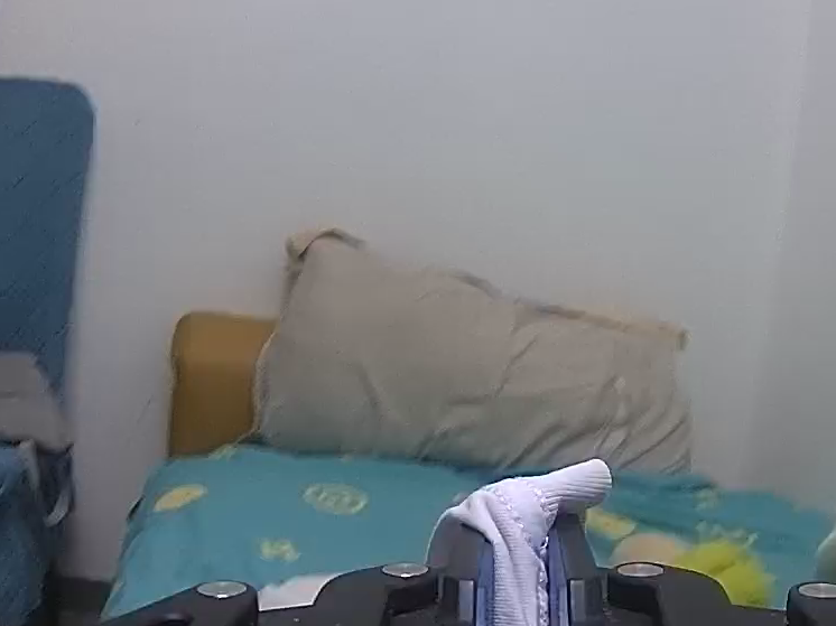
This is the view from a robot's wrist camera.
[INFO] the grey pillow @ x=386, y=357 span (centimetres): 65.5
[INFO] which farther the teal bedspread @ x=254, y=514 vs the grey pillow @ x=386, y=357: grey pillow
